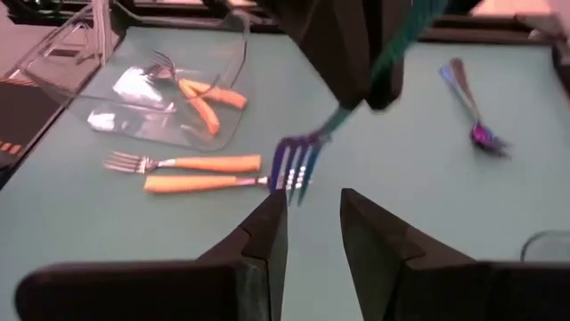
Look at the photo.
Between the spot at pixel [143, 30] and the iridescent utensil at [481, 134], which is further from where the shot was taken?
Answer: spot at pixel [143, 30]
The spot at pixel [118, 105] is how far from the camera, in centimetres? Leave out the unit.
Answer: 43.6
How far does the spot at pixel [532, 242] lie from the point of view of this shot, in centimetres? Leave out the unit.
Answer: 29.2
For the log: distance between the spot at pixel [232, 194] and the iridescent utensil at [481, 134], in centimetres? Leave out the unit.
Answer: 32.1
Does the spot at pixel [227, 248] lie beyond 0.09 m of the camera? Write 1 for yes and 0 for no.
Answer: 0
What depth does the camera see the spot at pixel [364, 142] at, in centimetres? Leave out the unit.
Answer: 37.9
